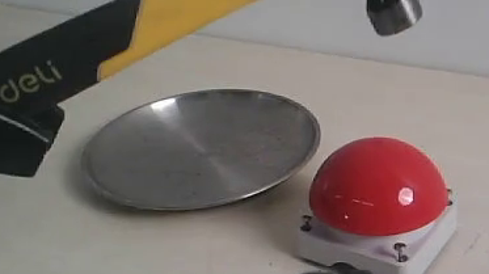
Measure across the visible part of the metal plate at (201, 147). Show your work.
Real size ≈ 20.1 cm
Opposite edges: (83, 171), (319, 128)
Size in pixels = √((319 − 83)² + (171 − 128)²) = 240 px
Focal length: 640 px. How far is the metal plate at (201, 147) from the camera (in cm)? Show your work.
Depth = focal length × real size / size in pixels = 640 × 20.1 / 240 = 53.6 cm
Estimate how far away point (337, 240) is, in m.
0.417
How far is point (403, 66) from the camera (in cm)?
73.4
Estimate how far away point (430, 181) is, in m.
0.413
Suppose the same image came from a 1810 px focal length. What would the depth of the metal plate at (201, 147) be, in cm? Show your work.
Depth = focal length × real size / size in pixels = 1810 × 20.1 / 240 = 151.6 cm
